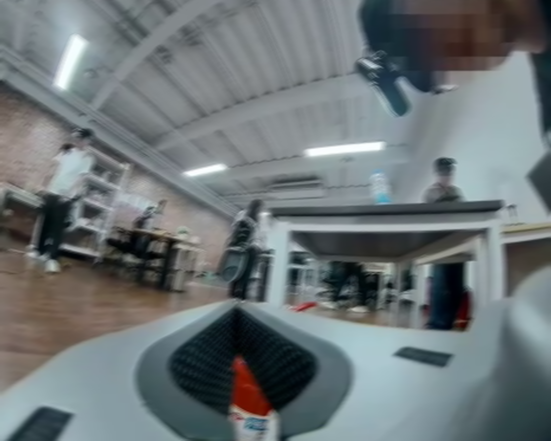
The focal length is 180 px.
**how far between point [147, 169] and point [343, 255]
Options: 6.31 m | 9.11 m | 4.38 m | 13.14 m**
4.38 m

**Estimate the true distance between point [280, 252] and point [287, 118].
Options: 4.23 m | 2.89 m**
2.89 m

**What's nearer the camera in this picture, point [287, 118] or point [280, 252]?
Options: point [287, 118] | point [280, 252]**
point [280, 252]

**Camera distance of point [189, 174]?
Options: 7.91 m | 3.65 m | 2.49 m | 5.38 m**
3.65 m

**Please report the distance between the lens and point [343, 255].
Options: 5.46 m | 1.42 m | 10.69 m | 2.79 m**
1.42 m

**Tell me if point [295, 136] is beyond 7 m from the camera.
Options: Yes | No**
No

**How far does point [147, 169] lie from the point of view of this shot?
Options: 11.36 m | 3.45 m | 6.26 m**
3.45 m

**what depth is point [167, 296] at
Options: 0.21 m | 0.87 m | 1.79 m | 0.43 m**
1.79 m

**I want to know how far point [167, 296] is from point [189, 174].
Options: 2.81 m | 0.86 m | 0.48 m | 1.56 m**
2.81 m

